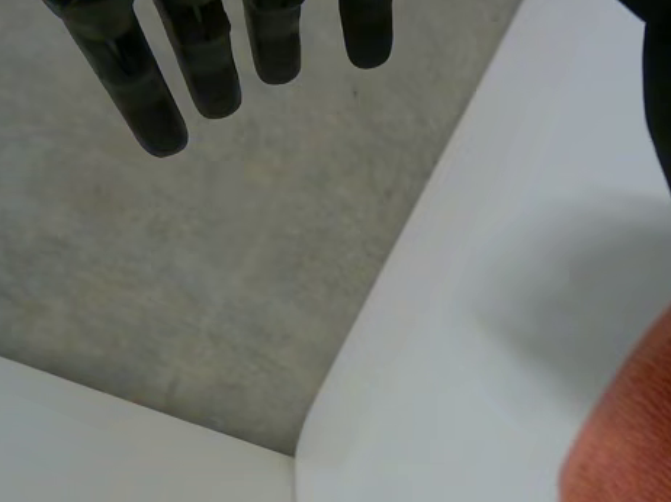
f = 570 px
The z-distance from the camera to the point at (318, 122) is 532 mm.
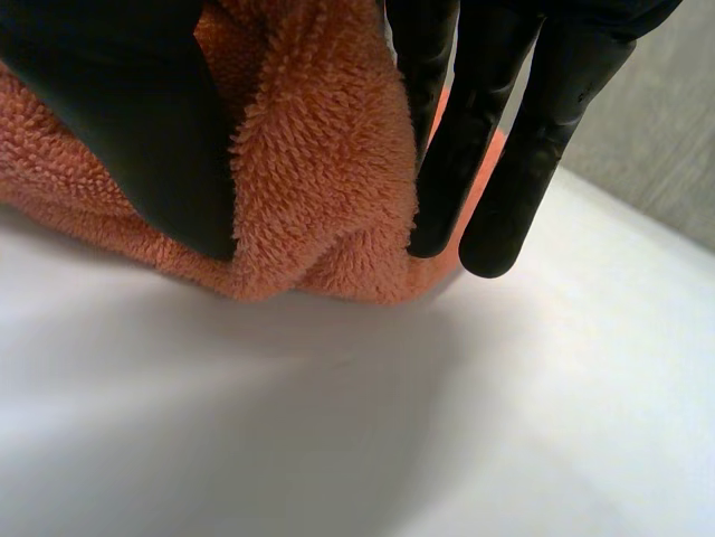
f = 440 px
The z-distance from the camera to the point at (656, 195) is 559 mm.
